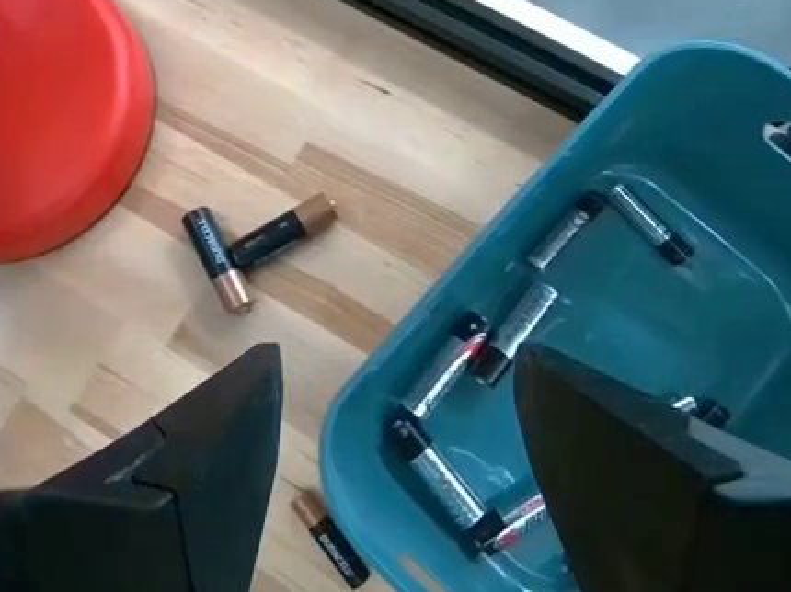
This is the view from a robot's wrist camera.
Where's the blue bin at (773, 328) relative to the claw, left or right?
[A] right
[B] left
[A]

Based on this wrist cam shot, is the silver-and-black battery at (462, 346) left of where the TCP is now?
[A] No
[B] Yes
[A]

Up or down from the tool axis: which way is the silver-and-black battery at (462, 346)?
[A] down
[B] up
[A]

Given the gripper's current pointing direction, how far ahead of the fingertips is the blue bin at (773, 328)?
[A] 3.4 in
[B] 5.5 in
[B]

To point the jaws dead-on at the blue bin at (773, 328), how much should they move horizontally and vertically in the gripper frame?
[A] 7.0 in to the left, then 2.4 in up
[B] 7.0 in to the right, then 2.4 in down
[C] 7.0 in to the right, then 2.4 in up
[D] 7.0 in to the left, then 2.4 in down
[B]

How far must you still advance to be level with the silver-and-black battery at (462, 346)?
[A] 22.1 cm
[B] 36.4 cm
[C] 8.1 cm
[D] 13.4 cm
[D]

